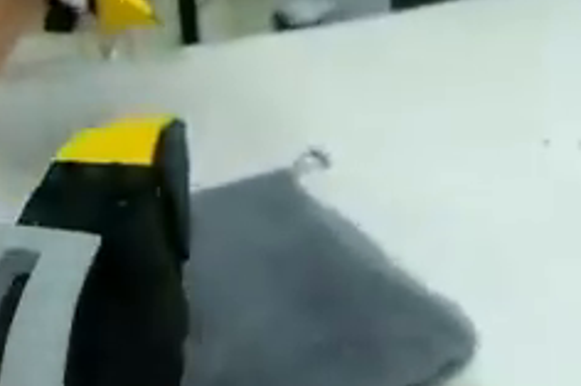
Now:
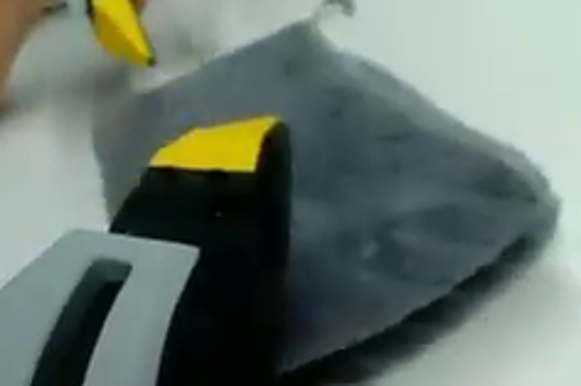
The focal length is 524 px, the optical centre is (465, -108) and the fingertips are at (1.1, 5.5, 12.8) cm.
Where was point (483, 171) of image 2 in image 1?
[422, 312]
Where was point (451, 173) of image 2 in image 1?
[394, 310]
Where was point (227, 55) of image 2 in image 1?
[217, 186]
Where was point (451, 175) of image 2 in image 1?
[394, 312]
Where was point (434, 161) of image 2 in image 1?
[381, 298]
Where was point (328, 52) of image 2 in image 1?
[304, 200]
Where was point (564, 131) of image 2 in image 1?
[493, 291]
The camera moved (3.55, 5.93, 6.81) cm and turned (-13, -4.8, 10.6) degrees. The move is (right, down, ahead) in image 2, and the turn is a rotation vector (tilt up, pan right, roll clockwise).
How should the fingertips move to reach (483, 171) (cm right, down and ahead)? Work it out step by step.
Match in image 1: (422, 312)
Lens distortion: too large to triangulate
Depth ≈ 16.3 cm
Right of the camera ≈ 0.6 cm
Down from the camera ≈ 9.7 cm
From the fingertips = (right, down, depth) - fingertips = (0.6, 9.7, 16.3) - (1.1, 5.5, 12.8) = (-0.5, 4.2, 3.5) cm
Would the fingertips close on that exact spot? no
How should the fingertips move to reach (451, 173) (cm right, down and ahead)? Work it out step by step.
Match in image 1: (394, 310)
Lens distortion: too large to triangulate
Depth ≈ 16.2 cm
Right of the camera ≈ -0.5 cm
Down from the camera ≈ 9.7 cm
From the fingertips = (right, down, depth) - fingertips = (-0.5, 9.7, 16.2) - (1.1, 5.5, 12.8) = (-1.6, 4.2, 3.4) cm
Would the fingertips close on that exact spot? no
